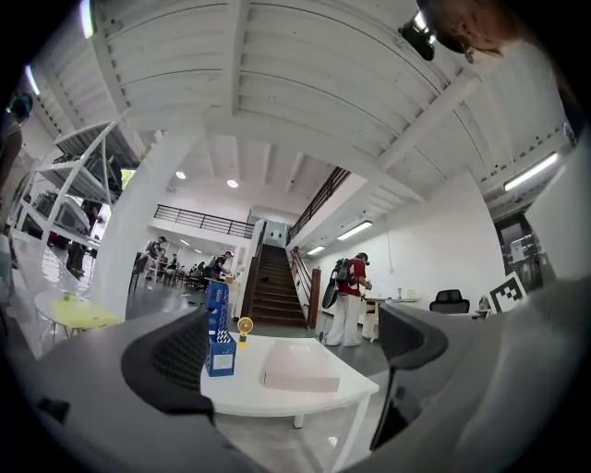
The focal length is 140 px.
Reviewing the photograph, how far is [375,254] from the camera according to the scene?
3074 mm

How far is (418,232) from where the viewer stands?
2070 millimetres

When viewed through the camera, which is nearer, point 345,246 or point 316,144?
point 316,144

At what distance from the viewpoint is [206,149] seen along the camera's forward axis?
5.223 metres

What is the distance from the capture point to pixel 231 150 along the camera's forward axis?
5.556 metres

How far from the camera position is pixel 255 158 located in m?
6.285

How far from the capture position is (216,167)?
6.578 m

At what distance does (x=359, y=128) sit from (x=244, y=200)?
23.432ft

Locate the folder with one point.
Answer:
(300, 367)

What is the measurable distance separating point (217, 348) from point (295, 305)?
316.2cm

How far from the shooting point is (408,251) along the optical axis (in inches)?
87.41

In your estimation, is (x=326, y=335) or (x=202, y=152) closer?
(x=326, y=335)

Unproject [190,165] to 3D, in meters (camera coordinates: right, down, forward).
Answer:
(-5.865, -3.989, 6.117)

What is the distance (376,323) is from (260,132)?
3.215 m

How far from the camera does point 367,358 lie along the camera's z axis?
129.8 centimetres

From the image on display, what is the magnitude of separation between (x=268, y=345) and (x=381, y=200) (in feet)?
9.770

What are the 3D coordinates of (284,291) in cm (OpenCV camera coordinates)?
(-33.5, 150.6, 375.6)

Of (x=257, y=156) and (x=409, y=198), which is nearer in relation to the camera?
(x=409, y=198)
